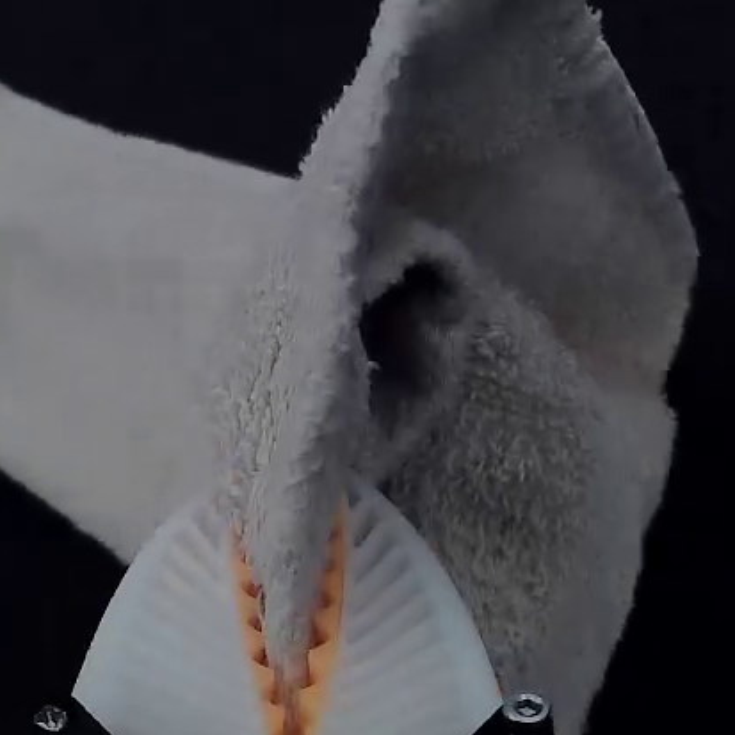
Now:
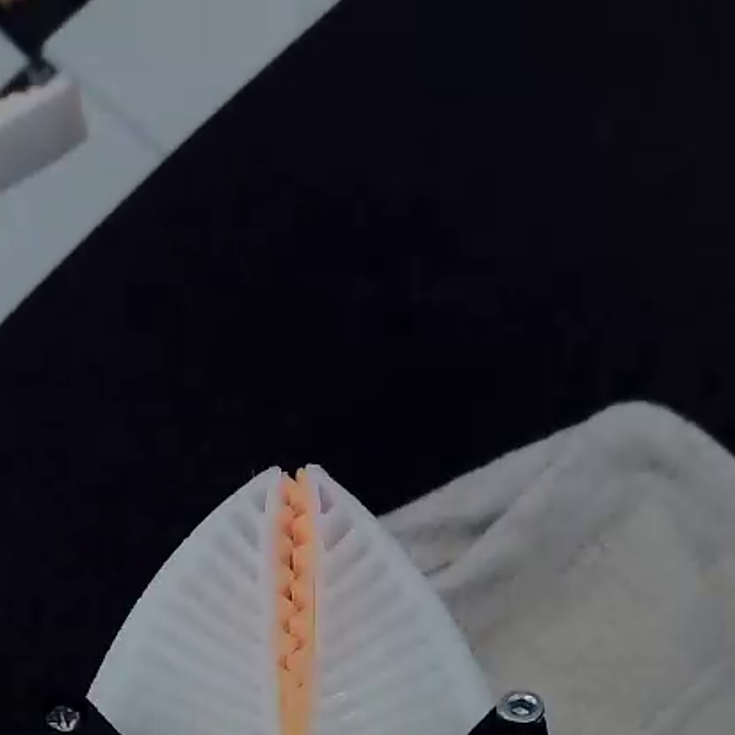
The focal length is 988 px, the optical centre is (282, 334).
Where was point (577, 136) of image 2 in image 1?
out of view
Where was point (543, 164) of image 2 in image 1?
out of view
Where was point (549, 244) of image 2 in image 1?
out of view
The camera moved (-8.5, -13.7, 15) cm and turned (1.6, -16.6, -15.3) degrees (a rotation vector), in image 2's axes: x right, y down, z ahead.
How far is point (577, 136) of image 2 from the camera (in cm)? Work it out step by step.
Same point in image 1: out of view, so can't triangulate
Depth by eye ≈ 32.3 cm
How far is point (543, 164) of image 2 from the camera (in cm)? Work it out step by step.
Same point in image 1: out of view, so can't triangulate
Depth by eye ≈ 32.4 cm
